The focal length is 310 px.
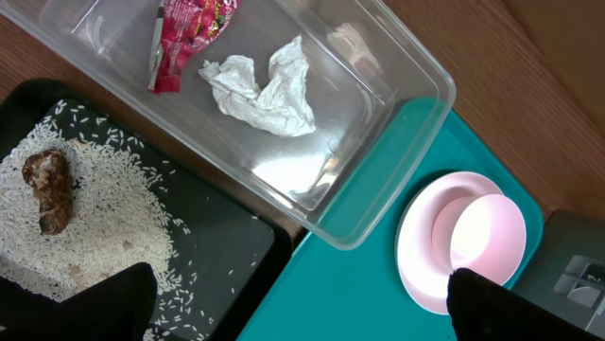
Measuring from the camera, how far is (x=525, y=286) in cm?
43.5

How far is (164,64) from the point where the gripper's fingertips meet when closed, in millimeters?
234

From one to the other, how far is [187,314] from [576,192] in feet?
1.94

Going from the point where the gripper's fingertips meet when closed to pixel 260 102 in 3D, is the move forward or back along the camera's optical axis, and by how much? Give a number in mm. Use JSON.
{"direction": "forward", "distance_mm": 196}

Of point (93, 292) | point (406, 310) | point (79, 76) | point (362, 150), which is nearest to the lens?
point (93, 292)

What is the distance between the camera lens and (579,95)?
0.46 m

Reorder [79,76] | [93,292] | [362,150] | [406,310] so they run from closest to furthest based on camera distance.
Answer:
[93,292] < [79,76] < [362,150] < [406,310]

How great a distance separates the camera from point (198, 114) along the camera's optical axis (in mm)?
309

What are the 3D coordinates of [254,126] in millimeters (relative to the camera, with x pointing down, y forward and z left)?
(-44, 299, 48)

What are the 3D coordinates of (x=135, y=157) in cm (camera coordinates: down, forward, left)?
(-1.3, 29.5, 16.3)

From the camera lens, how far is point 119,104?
290 mm

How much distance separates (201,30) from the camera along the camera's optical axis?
11.19 inches

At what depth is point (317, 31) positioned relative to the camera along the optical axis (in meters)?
0.34

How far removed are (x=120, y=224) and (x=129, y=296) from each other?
25.0 cm

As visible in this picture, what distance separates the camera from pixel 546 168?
1.518 feet

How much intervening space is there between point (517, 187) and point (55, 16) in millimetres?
562

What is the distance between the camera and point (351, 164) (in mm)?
356

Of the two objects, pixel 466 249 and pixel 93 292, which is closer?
pixel 93 292

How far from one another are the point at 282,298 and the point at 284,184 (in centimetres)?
13.1

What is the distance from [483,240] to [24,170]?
1.692ft

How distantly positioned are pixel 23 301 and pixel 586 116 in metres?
0.76

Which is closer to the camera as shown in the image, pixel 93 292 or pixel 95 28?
pixel 93 292

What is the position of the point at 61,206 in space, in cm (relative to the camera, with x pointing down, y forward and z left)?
(3.1, 26.3, 21.0)

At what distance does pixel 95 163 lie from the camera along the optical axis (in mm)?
285

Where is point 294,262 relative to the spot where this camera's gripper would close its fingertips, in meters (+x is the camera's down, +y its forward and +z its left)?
(0.070, 0.253, 0.010)

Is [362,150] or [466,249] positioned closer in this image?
[362,150]

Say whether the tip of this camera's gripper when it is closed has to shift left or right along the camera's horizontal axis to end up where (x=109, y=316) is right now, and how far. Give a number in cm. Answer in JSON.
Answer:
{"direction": "left", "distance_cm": 4.6}
